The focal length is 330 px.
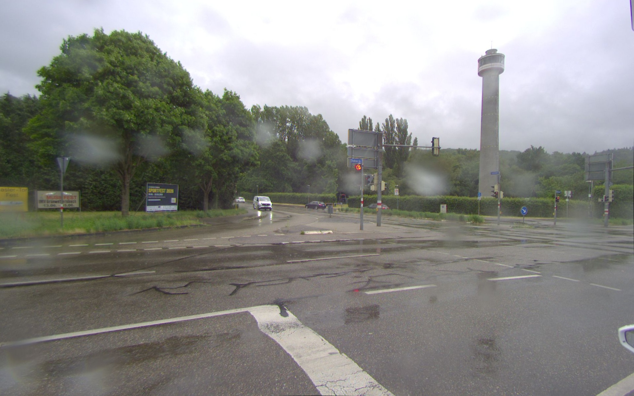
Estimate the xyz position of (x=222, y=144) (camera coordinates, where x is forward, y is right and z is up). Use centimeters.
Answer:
(2812, -840, 463)

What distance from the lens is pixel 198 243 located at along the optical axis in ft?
36.5

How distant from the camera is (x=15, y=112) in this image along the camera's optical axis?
36.1 m

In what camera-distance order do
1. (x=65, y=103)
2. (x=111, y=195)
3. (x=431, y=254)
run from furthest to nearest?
1. (x=111, y=195)
2. (x=65, y=103)
3. (x=431, y=254)

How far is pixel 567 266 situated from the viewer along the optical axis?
25.8 ft

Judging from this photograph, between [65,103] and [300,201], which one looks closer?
[65,103]

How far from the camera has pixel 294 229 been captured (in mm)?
14985

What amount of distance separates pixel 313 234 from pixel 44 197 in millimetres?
16829

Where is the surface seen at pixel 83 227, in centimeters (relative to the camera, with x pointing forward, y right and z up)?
(1352, -983, -109)

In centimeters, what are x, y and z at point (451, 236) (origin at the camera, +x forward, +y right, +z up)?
(1481, 602, -157)

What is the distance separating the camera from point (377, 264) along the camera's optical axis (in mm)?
21295

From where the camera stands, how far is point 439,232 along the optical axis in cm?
1631

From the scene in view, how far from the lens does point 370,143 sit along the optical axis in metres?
21.7

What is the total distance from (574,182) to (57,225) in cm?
8925

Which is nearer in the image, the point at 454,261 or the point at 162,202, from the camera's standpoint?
the point at 454,261

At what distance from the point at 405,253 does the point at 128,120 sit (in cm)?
1620

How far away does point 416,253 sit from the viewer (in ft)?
31.4

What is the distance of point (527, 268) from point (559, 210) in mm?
50822

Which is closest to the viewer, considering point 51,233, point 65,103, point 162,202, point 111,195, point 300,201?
point 51,233

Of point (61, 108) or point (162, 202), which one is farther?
point (162, 202)

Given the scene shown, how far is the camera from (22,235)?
11.7 metres

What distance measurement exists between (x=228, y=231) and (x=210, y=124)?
21249mm

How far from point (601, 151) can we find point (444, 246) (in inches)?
1263
